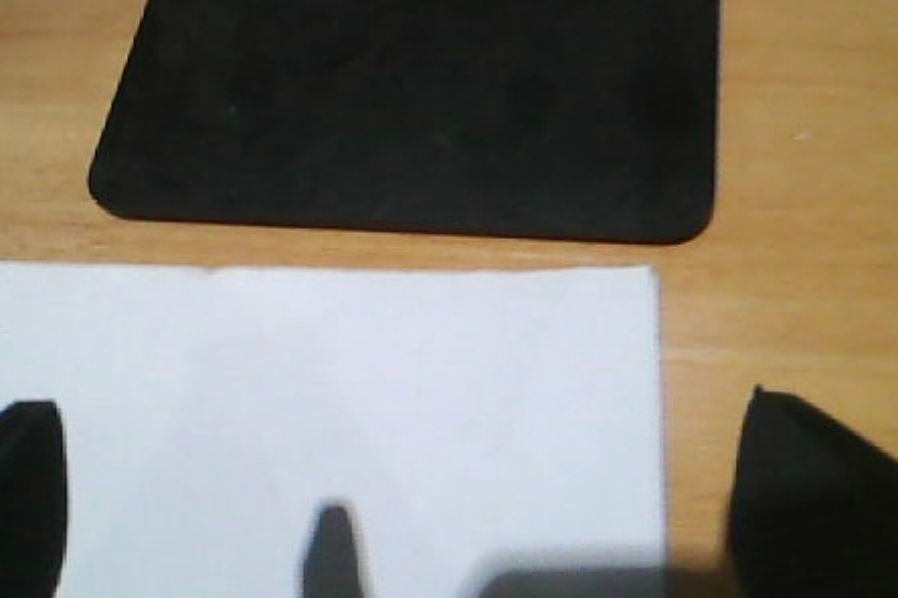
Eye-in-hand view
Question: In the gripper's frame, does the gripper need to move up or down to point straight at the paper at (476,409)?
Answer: It's down in the gripper's frame.

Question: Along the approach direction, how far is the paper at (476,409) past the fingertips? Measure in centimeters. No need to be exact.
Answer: Close to 10 cm.

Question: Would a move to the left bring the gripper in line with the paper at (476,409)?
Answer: no

